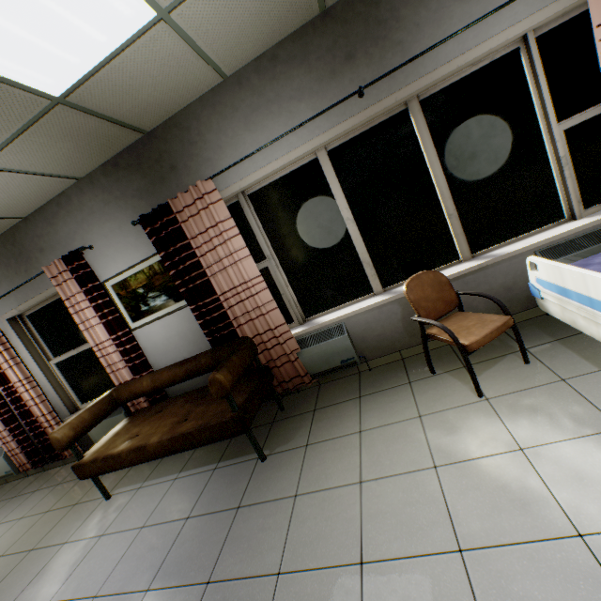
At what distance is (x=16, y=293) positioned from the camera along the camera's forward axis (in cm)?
406

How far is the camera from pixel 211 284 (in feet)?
10.9

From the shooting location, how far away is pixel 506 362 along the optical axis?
253 cm

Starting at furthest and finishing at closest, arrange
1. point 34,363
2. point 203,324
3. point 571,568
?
point 34,363
point 203,324
point 571,568

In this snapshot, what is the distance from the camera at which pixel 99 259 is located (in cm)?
368

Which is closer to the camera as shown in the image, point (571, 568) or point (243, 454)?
point (571, 568)

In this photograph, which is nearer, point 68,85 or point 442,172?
point 68,85

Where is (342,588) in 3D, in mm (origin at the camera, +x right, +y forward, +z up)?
(210, 1511, -1447)

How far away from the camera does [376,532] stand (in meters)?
1.69

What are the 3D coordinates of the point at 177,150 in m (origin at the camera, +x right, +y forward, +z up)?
(-1.28, 3.14, 1.56)

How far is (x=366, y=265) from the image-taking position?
10.6 feet

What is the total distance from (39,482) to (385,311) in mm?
5778

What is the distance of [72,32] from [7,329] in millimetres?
4223

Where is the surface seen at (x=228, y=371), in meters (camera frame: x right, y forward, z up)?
(-0.62, 2.61, -0.61)

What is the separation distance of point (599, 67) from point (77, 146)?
4399 mm

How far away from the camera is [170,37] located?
2.11m

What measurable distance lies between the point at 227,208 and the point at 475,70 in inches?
105

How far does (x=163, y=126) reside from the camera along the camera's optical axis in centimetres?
309

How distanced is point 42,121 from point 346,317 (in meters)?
3.12

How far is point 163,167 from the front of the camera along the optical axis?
321cm

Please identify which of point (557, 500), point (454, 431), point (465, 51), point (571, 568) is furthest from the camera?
point (465, 51)

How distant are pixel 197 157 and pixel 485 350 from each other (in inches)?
135

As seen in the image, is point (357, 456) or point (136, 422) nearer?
point (357, 456)
